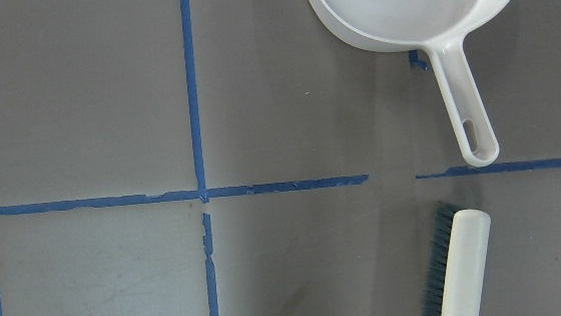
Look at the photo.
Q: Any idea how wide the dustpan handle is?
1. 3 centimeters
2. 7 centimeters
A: 1
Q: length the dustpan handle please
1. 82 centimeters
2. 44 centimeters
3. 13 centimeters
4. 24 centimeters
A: 3
